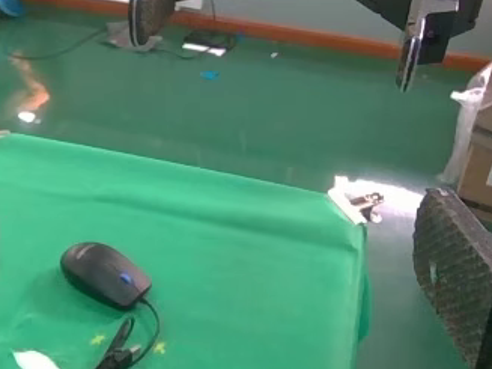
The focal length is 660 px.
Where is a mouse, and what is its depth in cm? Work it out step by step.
Position in the image: (100, 271)
Edge pixels: (68, 249), (140, 298)
Size in pixels = √((140 - 68)² + (298 - 249)²) = 87 px
Real size ≈ 9.7 cm
Distance = focal length × real size / size in pixels = 660 × 9.7 / 87 = 73.6 cm
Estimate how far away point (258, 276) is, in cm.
75.0
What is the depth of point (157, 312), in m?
0.69
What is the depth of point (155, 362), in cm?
63.8
